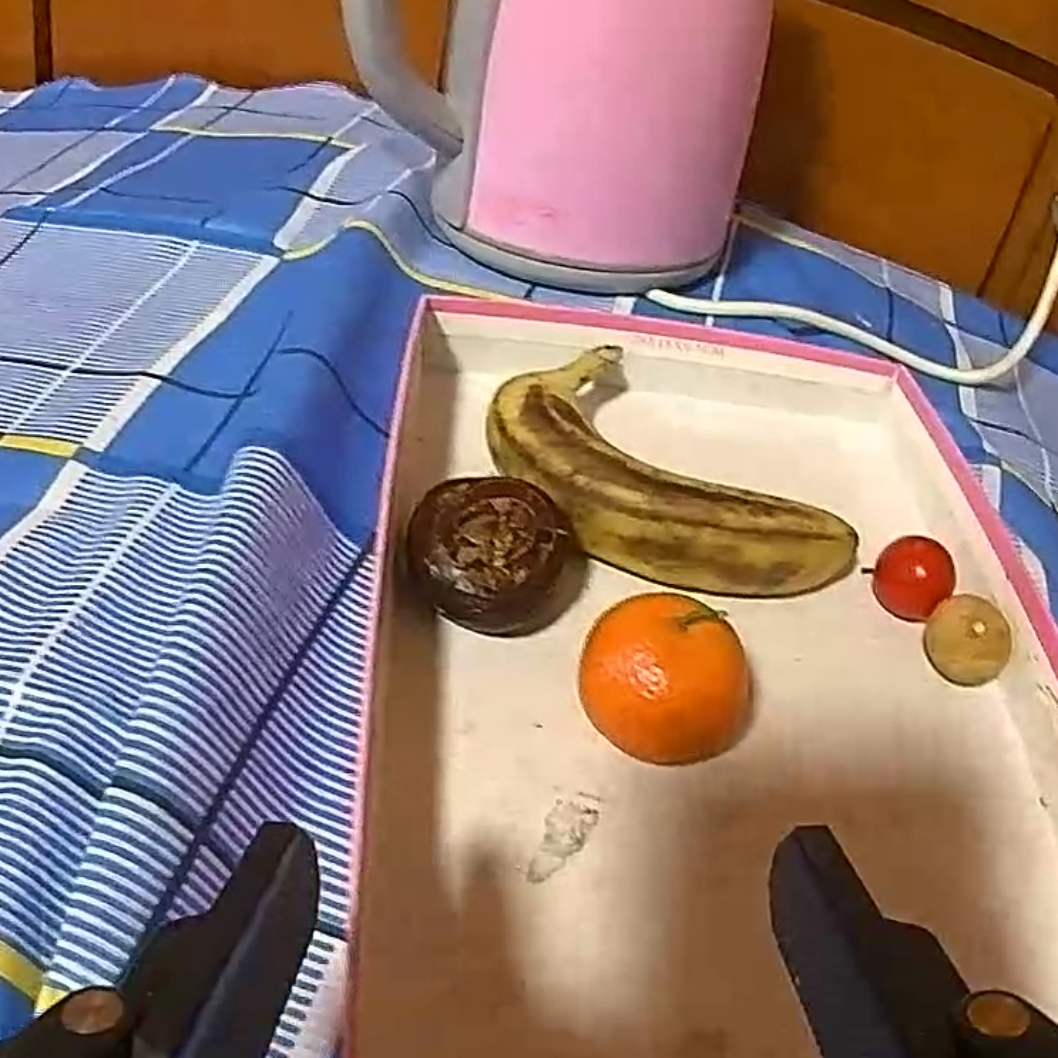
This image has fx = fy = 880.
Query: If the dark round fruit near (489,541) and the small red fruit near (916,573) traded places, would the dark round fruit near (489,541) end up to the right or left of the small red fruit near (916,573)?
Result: Right
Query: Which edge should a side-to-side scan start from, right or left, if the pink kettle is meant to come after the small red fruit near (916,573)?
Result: Right
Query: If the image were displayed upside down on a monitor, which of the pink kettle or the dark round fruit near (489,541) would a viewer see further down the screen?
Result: The pink kettle
